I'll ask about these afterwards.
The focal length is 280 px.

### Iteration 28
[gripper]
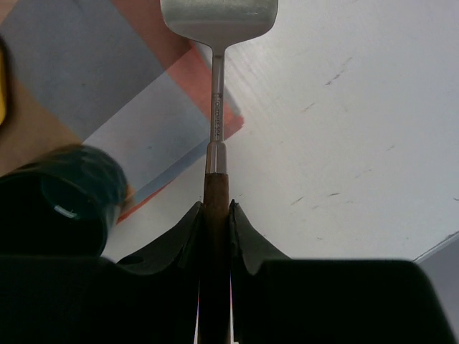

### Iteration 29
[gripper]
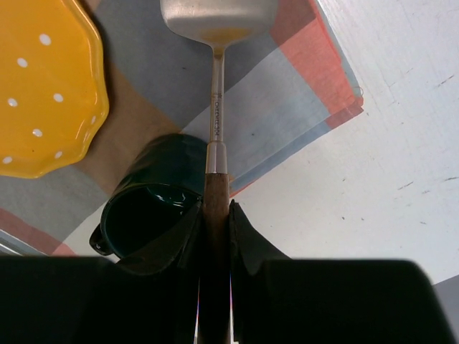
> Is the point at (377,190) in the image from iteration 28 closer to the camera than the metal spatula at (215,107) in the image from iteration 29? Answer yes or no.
no
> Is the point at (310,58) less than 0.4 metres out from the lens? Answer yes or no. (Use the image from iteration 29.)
yes
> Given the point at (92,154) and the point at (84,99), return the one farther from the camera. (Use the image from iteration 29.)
the point at (92,154)
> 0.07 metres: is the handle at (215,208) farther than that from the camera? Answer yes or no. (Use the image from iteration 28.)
yes
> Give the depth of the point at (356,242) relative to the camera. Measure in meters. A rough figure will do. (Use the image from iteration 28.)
0.36 metres
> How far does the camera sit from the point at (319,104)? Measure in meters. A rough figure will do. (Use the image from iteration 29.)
0.23 metres
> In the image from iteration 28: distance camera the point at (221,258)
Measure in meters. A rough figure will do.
0.11 metres
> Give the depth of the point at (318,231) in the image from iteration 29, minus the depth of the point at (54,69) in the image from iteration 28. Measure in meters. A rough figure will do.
0.09 metres
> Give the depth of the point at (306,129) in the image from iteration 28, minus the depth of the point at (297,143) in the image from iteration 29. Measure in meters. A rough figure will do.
0.04 metres
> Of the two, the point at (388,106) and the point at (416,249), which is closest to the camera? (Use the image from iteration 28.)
the point at (388,106)
